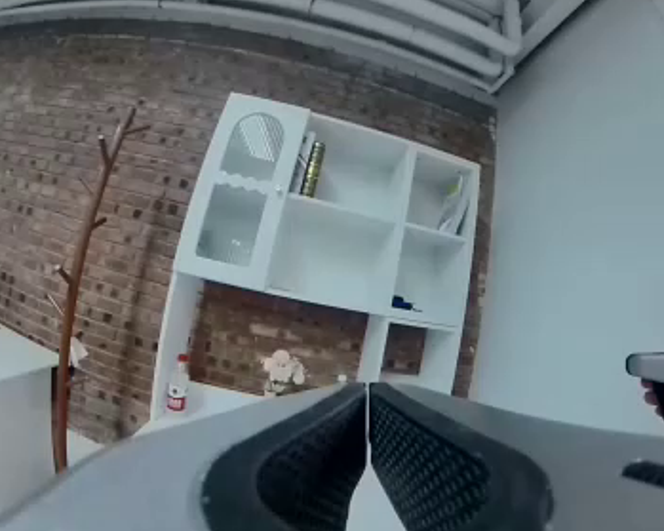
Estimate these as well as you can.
Prompt: From where this photo was taken, how far away is point x=497, y=307?
[A] 122.0 cm
[B] 73.5 cm
Response: A

Prompt: From where the camera stands, is point x=316, y=210 or point x=196, y=217 closer?
[A] point x=196, y=217
[B] point x=316, y=210
Response: A

Prompt: If I'm looking through this camera, how far away is point x=417, y=292?
[A] 26.9 cm
[B] 56.9 cm
[C] 120.4 cm
Response: C

Prompt: In this picture, how far from the camera is point x=505, y=19?
[A] 99.4 cm
[B] 167.8 cm
Response: A

Prompt: Would point x=170, y=191 be more than 200 cm from the camera in this shot?
[A] No
[B] Yes
Response: A

Prompt: how about point x=501, y=320, is it farther than 50 cm from the camera
[A] Yes
[B] No
Response: A

